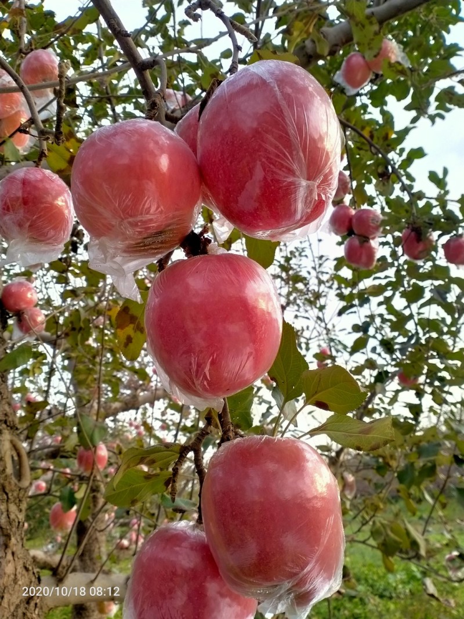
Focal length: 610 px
How wide does the hand have to open to take the plastic bag seen at <134, 196>? Approx. 10.4 cm
Which object has the greater depth, the plastic bag seen at <134, 196> or the green leaf seen at <288, 365>? The green leaf
Tell me how far into the scene the red apple seen at <269, 149> sits, measured from the camera. Approx. 34.9 cm
